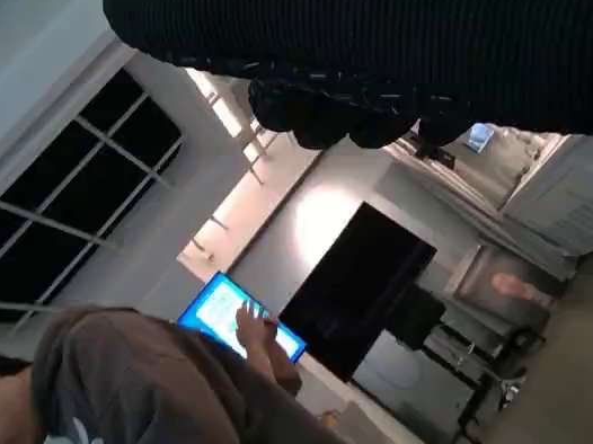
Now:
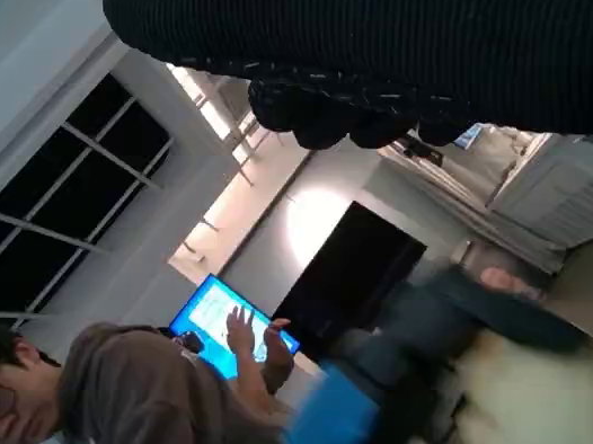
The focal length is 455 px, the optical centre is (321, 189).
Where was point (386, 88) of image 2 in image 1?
on the gripper
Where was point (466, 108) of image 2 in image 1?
on the gripper
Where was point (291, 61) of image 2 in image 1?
on the gripper
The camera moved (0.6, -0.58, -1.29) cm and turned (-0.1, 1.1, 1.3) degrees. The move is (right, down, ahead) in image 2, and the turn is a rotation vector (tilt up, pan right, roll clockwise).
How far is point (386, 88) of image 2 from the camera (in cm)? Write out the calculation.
Match in image 1: it moves with the camera, so can't triangulate
Depth by eye ≈ 6.6 cm
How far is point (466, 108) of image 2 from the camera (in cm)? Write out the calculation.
Match in image 1: it moves with the camera, so can't triangulate
Depth by eye ≈ 6.4 cm
